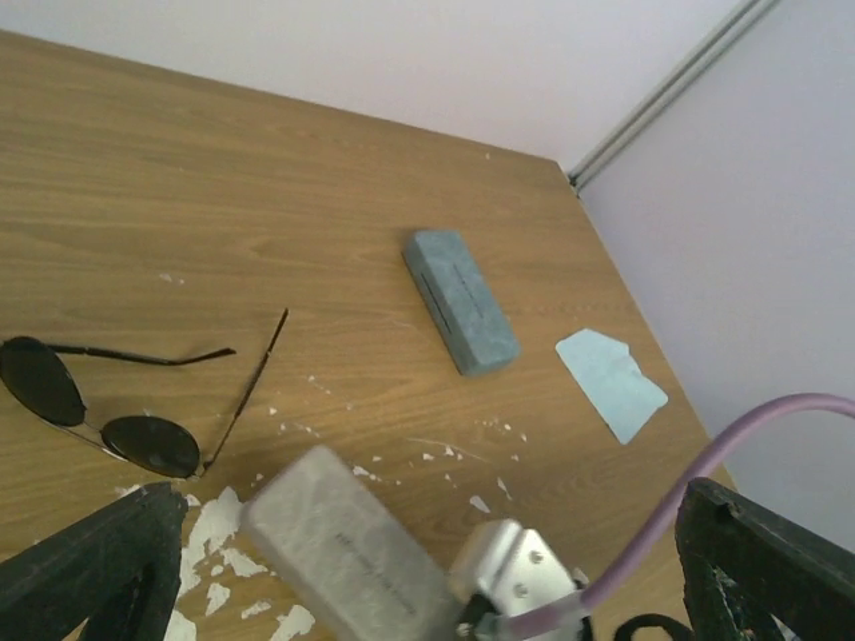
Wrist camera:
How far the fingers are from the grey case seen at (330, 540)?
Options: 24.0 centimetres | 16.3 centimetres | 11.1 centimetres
24.0 centimetres
